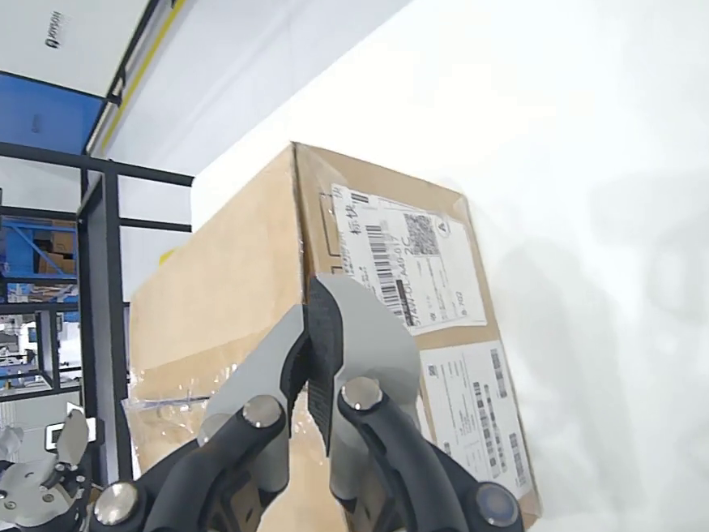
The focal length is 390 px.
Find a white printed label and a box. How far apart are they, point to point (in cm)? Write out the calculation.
White printed label: at (412, 256), depth ~ 22.6 cm
Box: at (315, 212), depth ~ 18.3 cm
Gap in the image plane ~ 5.8 cm
Depth gap = 22.6 - 18.3 = 4.3 cm
Straight-line distance = sqrt(gap in the image plane**2 + depth gap**2) = sqrt(5.8**2 + 4.3**2) = 7.2 cm
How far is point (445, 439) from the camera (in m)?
0.21
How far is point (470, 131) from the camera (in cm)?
29.5
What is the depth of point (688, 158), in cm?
19.7
